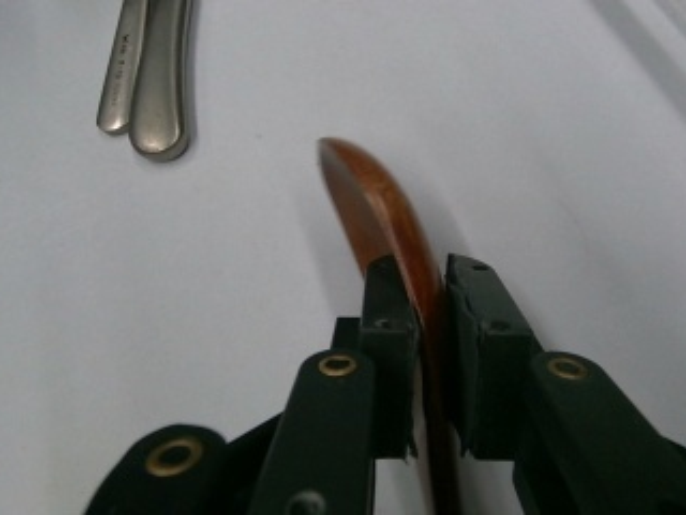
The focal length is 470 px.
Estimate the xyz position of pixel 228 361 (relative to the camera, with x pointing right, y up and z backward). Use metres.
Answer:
(-0.029, -0.027, -0.123)

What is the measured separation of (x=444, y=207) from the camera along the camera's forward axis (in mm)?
127

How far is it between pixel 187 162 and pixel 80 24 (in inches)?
3.25

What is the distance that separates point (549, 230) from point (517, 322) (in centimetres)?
5.8

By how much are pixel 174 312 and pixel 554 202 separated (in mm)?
107

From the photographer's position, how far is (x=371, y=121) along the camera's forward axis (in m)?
0.142

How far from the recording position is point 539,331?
0.362 feet

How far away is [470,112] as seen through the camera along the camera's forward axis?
137mm

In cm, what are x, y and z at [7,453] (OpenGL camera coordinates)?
(-8.5, -5.0, -12.5)

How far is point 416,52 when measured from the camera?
0.487 ft

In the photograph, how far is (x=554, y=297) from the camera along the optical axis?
0.113 meters

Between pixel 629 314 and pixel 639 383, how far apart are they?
0.016 m

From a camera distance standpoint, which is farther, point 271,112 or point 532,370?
point 271,112

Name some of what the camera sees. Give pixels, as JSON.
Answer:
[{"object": "wooden spoon", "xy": [380, 215]}]

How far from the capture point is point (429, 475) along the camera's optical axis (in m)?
0.084

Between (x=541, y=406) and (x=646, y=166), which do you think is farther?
(x=646, y=166)

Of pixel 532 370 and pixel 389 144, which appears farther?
pixel 389 144

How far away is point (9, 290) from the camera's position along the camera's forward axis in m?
0.143
